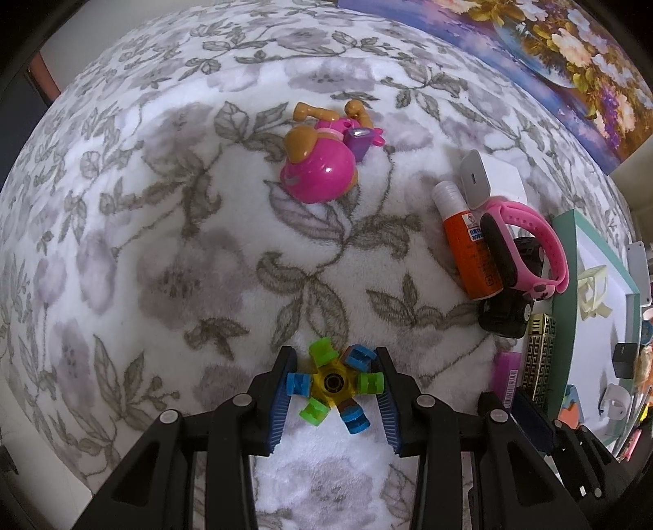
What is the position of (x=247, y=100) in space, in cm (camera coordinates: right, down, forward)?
(-6.4, -14.2, 14.5)

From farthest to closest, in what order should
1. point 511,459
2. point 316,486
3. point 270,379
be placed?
point 316,486 → point 270,379 → point 511,459

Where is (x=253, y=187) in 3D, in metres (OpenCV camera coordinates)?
(-0.046, -0.058, 0.135)

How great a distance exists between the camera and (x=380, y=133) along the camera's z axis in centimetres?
13.9

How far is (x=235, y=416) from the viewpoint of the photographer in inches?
2.70

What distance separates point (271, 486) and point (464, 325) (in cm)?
15.1

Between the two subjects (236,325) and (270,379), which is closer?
(270,379)

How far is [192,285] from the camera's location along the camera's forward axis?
122 millimetres

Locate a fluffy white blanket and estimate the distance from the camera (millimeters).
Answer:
[163, 244], 123 millimeters

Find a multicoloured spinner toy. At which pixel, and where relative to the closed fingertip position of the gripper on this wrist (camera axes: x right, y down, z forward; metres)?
(333, 385), offset (0.001, 0.009, -0.025)

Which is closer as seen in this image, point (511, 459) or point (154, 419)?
point (511, 459)

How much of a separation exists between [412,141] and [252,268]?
14.1 centimetres

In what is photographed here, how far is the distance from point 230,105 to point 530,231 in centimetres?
23.0

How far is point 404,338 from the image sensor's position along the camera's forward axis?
0.431ft

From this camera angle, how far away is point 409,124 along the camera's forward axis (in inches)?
6.16

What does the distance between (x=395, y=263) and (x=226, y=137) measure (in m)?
0.14

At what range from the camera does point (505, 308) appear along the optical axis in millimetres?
119

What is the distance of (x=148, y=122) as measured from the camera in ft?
0.43

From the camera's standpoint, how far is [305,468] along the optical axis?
11.3 centimetres
